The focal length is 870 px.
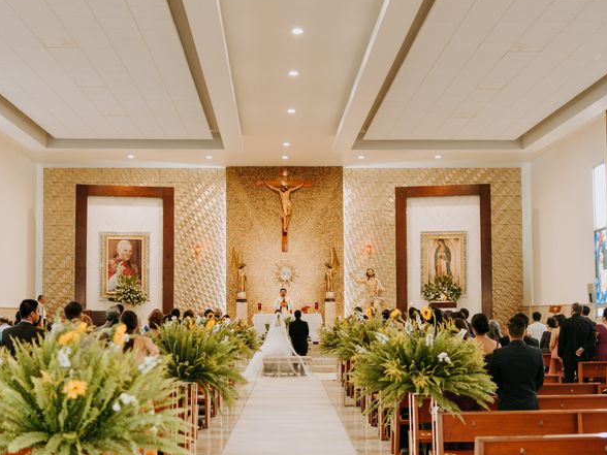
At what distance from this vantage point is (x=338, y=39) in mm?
14469

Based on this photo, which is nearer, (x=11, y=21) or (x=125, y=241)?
(x=11, y=21)

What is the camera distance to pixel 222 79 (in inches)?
617

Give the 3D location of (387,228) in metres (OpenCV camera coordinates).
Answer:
(2.39, 0.03, 24.76)

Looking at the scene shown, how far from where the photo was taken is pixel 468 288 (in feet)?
79.6

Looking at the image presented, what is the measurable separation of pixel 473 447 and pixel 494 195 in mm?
17982

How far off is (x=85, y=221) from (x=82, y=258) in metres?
1.02

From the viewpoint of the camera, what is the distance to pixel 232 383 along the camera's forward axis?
319 inches

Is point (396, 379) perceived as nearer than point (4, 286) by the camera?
Yes

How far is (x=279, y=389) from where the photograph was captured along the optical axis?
53.0 feet

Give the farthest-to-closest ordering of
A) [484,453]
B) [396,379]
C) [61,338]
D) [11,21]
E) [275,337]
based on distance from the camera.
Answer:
[275,337] → [11,21] → [396,379] → [484,453] → [61,338]

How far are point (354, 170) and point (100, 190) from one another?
280 inches

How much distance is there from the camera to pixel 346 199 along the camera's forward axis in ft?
82.0

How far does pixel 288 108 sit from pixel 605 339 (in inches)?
360

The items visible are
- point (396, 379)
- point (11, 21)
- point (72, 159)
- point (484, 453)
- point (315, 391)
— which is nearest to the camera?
point (484, 453)

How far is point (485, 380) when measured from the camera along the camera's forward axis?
6410 mm

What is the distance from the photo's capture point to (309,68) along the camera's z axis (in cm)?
1607

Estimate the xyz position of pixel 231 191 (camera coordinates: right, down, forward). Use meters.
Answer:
(-2.05, -1.03, 25.01)

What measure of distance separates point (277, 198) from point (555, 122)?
8604mm

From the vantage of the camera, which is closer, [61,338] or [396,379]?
[61,338]

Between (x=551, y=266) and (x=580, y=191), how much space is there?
280 centimetres

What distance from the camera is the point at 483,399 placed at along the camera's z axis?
7.05m

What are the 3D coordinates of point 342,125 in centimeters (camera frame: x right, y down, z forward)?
(86, -227, 1943)
